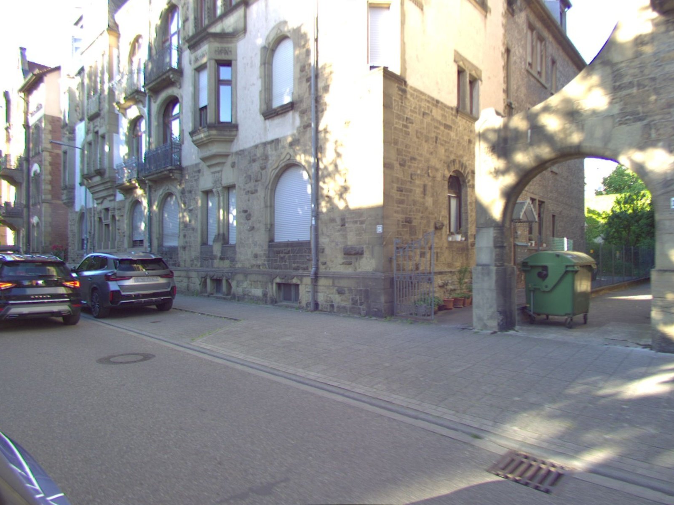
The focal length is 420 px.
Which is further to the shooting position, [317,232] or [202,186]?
[202,186]

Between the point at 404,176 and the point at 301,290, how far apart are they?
391 centimetres

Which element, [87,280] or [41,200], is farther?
[41,200]

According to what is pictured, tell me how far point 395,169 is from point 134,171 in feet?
45.6

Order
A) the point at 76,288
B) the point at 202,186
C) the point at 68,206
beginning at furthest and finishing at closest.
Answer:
the point at 68,206 > the point at 202,186 > the point at 76,288

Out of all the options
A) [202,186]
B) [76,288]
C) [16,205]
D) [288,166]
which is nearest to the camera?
[76,288]

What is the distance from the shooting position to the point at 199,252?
49.6 feet

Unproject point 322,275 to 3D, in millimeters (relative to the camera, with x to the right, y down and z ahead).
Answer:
(-366, 549, 10636)

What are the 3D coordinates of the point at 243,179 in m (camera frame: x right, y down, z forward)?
(-2.88, -2.20, 13.17)

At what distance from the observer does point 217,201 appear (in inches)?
568

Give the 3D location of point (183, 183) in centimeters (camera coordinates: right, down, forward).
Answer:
(-569, -250, 1593)

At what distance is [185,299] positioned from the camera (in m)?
14.9

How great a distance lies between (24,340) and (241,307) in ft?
16.8

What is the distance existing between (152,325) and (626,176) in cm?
7254

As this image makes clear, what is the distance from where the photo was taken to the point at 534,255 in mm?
7929

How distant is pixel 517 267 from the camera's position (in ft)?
25.7

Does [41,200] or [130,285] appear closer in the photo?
[130,285]

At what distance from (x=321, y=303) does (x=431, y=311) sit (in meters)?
2.86

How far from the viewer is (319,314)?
10.5 meters

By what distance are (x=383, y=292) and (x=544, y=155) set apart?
13.8 ft

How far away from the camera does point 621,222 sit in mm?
35938

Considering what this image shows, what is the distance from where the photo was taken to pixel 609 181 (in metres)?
63.9

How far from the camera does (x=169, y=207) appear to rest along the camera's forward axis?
17259 mm
